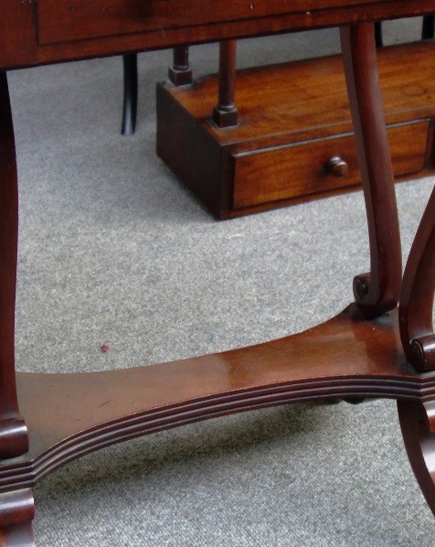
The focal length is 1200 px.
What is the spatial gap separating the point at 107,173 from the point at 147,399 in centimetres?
107

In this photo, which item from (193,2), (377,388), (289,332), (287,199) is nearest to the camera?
(193,2)

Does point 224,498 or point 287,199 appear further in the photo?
point 287,199

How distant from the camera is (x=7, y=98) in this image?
1156 millimetres

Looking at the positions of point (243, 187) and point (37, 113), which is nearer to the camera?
point (243, 187)

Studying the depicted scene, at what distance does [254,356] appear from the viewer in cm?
162

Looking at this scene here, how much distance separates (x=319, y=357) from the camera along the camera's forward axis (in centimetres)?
161

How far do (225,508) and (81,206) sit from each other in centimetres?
93

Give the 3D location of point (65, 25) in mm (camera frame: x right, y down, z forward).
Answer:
(-134, -219, 1059)

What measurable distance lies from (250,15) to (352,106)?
520 mm

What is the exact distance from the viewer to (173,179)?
8.20 ft

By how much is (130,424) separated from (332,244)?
0.87 m

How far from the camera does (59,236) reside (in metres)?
2.30

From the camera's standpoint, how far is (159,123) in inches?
100

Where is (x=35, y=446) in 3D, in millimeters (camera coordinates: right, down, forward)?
(-215, 204, 1427)

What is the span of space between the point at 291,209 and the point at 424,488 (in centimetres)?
91

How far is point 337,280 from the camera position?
2.16 metres

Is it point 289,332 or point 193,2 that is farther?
point 289,332

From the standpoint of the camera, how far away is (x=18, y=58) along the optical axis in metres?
1.06

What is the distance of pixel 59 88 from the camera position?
114 inches

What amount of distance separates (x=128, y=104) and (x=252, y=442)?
3.68 feet

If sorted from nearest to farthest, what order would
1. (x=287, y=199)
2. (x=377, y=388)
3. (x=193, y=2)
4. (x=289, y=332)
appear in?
(x=193, y=2) → (x=377, y=388) → (x=289, y=332) → (x=287, y=199)

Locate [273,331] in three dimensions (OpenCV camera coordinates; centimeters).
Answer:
(9, 10, 202)
